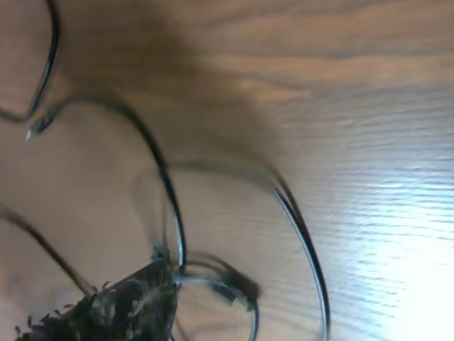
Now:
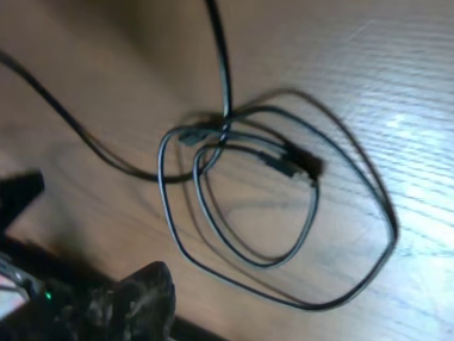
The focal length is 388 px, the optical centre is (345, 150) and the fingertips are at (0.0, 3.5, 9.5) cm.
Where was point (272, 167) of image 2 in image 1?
[221, 294]
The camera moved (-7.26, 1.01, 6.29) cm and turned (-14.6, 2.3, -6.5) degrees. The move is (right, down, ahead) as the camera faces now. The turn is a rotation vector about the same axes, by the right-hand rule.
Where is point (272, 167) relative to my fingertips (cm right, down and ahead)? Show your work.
Match in image 1: (221, 294)
Lens distortion: small
Corrected for the turn = (221, 294) rotated by (14.6, -2.3, 6.5) degrees = (201, 176)
Disparity in x = 201 − 272 = -71 px
Pixels from centre = 201 − 345 = -144 px
Depth = (focal length × move right − pixels from centre × move ahead) ÷ disparity = (388 × (-7.26) − (-144) × 6.29) ÷ (-71) = (-2816.88 − (-905.76)) ÷ (-71) = -1911.12 ÷ (-71) = 26.9 cm
Right of the camera = (x − centre x) × depth ÷ focal length = (272 − 345) × 26.9 ÷ 388 = -5.1 cm
Down from the camera = (y − centre y) × depth ÷ focal length = (167 − 150) × 26.9 ÷ 388 = 1.2 cm
Offset = (right, down, depth) − fingertips = (-5.1, 1.2, 26.9) − (0.0, 3.5, 9.5) = (-5.1, -2.3, 17.4) cm
Between the fingers? no
